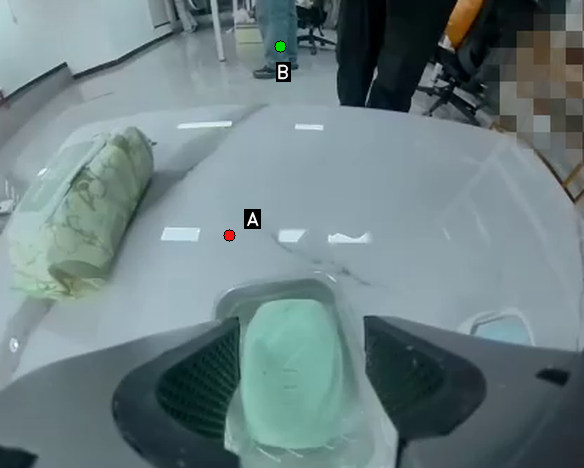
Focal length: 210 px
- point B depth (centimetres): 130.6
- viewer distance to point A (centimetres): 17.8
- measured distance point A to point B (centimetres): 185.1
